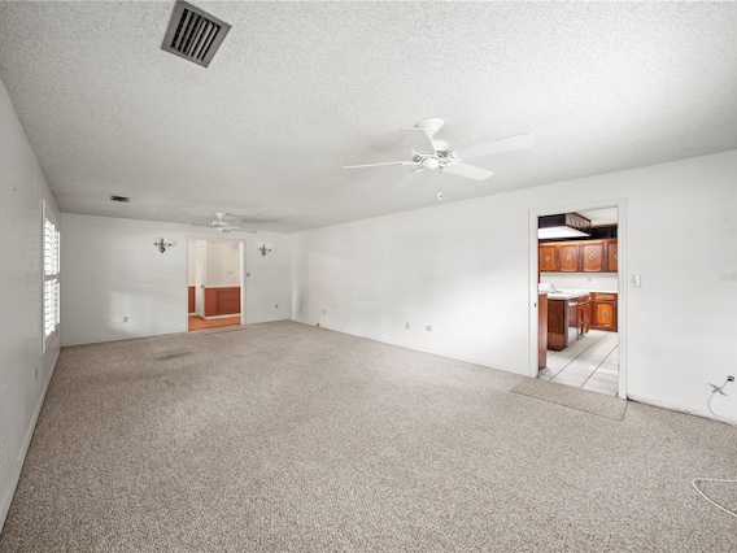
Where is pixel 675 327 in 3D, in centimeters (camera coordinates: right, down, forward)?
(295, 49, 332)

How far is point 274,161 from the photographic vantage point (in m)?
3.10

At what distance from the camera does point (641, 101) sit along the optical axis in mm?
2173

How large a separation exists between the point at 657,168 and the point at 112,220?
26.4 feet

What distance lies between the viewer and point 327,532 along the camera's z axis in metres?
1.63

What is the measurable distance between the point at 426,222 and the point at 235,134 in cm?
351

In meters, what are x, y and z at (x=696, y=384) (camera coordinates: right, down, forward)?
(3.05, 1.01, 3.23)

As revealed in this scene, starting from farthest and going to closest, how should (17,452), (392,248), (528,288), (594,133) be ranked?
(392,248) > (528,288) > (594,133) > (17,452)

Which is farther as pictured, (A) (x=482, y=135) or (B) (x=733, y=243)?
(B) (x=733, y=243)

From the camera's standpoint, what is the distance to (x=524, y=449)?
2495 mm

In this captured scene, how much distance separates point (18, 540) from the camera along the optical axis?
4.86ft

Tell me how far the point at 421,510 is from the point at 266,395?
2.08 meters

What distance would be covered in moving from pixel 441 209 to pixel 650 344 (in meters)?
2.97

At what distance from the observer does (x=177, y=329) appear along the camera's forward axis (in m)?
6.66

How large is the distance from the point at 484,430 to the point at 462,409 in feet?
1.35

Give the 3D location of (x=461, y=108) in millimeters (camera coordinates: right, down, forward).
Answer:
(602, -1106, 2177)

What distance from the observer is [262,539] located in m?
1.56

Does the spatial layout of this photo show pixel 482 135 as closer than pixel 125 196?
Yes

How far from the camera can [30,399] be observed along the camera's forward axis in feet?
8.01

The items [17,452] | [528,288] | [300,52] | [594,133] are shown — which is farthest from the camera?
[528,288]

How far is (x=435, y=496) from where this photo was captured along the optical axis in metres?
1.94

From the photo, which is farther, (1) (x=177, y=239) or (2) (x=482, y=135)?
(1) (x=177, y=239)

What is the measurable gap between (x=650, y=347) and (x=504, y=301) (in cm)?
150
